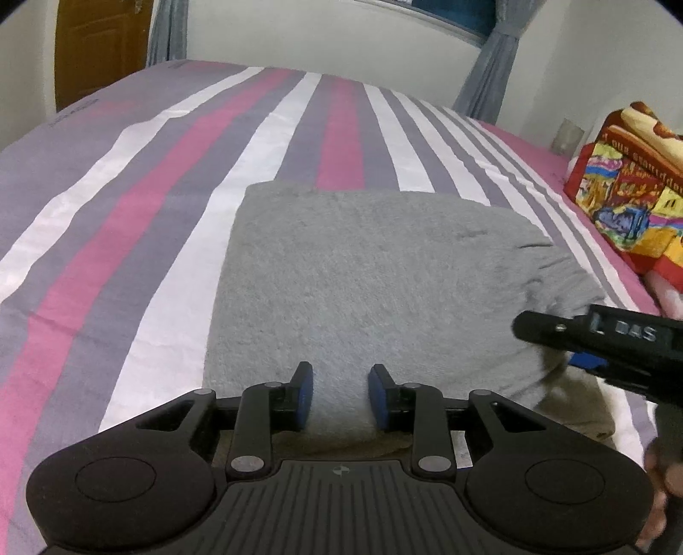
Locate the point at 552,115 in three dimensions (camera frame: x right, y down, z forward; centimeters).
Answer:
(129.2, -109.8, 140.6)

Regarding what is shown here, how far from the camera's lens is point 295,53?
138.3 centimetres

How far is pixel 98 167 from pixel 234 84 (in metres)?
0.508

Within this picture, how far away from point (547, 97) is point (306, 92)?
68.55 inches

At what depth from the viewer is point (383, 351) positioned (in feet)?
0.537

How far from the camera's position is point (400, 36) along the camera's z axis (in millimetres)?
1337

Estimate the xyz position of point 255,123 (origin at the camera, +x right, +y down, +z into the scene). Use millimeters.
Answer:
(-140, -276, 446)

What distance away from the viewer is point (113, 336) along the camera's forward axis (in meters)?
0.158

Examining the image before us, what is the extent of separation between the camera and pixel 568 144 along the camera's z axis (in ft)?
4.006

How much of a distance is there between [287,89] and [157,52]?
4.164ft

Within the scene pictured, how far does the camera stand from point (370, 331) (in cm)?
17.0

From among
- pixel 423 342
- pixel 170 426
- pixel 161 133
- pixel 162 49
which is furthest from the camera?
pixel 162 49

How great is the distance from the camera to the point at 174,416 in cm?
7.9

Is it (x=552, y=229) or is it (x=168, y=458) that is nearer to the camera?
(x=168, y=458)

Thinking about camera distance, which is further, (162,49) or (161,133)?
(162,49)

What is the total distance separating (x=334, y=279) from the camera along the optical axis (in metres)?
0.189

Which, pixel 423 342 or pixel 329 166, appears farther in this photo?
pixel 329 166

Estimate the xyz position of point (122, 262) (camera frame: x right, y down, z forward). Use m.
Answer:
(-0.170, -0.025, 0.202)

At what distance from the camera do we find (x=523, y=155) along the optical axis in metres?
0.844

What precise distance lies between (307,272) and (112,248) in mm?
169

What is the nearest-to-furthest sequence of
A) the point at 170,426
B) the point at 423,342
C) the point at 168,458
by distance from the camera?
the point at 168,458
the point at 170,426
the point at 423,342

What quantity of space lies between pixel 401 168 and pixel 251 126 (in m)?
0.240

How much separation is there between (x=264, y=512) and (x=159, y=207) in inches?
11.36
